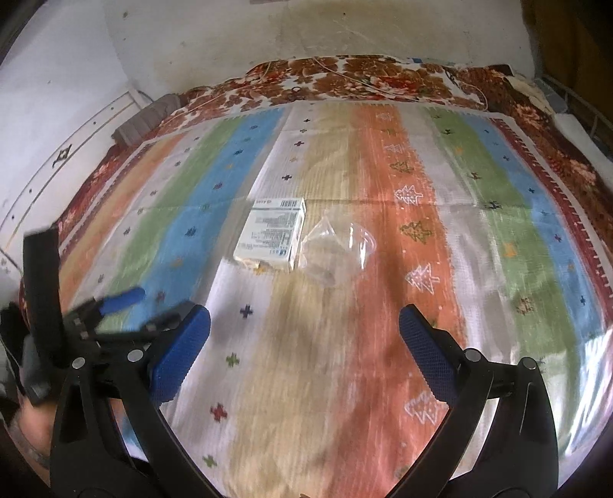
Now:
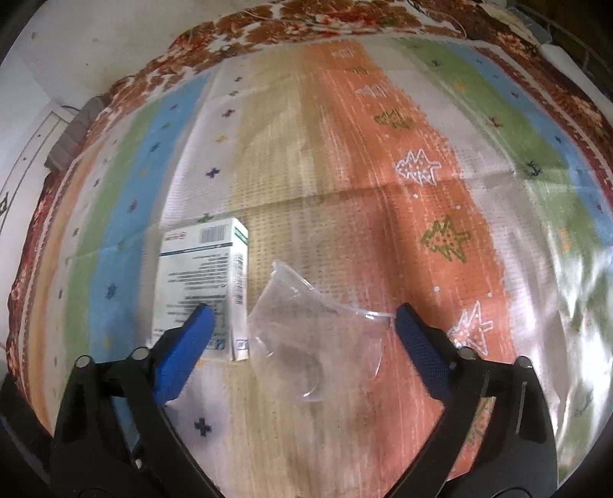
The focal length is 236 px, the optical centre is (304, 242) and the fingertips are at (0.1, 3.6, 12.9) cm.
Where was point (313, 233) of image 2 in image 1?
[342, 217]
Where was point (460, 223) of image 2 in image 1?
[426, 225]
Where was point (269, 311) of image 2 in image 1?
[312, 243]
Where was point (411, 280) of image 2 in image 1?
[390, 245]
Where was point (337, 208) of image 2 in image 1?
[357, 207]
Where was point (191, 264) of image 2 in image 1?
[274, 215]
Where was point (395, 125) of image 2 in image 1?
[402, 170]
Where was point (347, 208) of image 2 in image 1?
[362, 208]
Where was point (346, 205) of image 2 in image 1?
[362, 206]
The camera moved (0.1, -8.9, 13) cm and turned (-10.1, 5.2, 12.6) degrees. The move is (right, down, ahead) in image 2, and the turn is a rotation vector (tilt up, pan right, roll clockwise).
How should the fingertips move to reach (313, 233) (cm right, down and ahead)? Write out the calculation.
In image 1: (342, 217)
Lens distortion: small
With the camera's turn undone = (342, 217) rotated by (10.1, -5.2, -12.6) degrees = (310, 169)
Parallax in y = 169 - 233 = -64 px
Pixels from centre = 169 - 242 = -73 px
Depth = (focal length × move down - pixels from centre × move ahead) / parallax = (236 × (-8.9) - (-73) × 13) / (-64) = (-2100.4 - (-949)) / (-64) = -1151.4 / (-64) = 18.0 cm
Right of the camera = (x - centre x) × depth / focal length = (313 - 304) × 18.0 / 236 = 0.7 cm
Down from the camera = (y - centre y) × depth / focal length = (233 - 242) × 18.0 / 236 = -0.7 cm
From the fingertips = (right, down, depth) - fingertips = (0.7, -0.7, 18.0) - (0.1, 3.6, 12.9) = (0.6, -4.3, 5.1) cm
If I closed now, would that point be between the fingertips? no
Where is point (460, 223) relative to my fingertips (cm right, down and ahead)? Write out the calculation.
In image 1: (426, 225)
Lens distortion: too large to triangulate
Depth ≈ 15.0 cm
Right of the camera ≈ 11.9 cm
Down from the camera ≈ -1.5 cm
From the fingertips = (right, down, depth) - fingertips = (11.9, -1.5, 15.0) - (0.1, 3.6, 12.9) = (11.8, -5.1, 2.1) cm
If I closed now, would that point be between the fingertips? no
